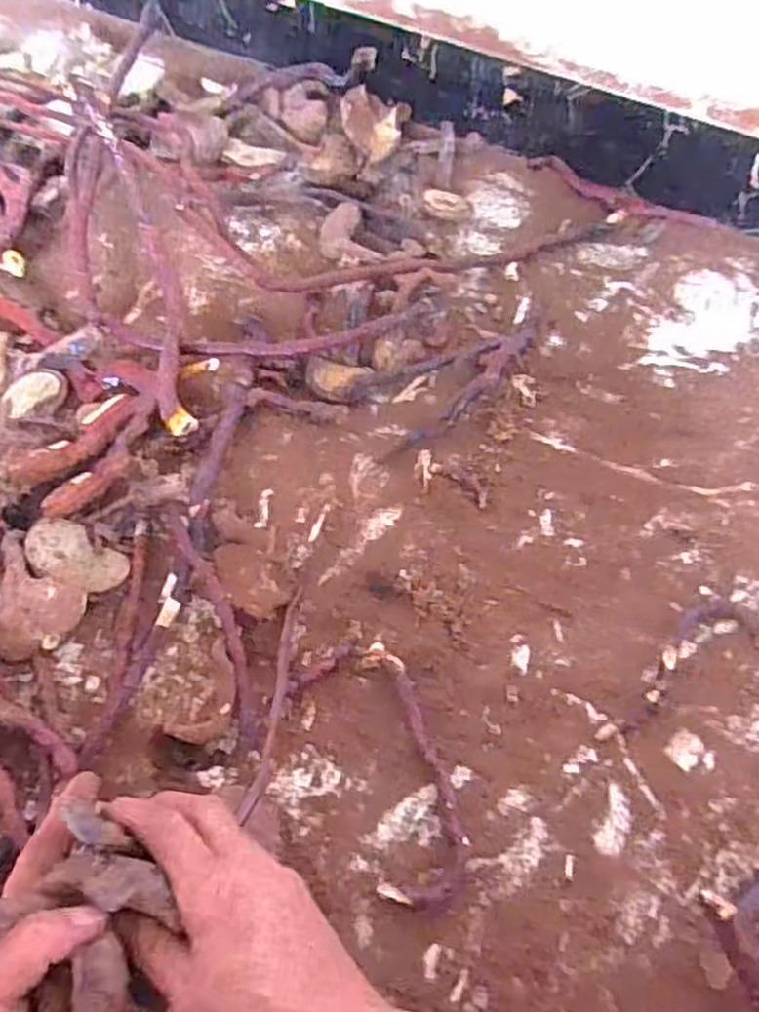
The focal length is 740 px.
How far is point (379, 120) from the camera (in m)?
0.72
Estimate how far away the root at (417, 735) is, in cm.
48.0
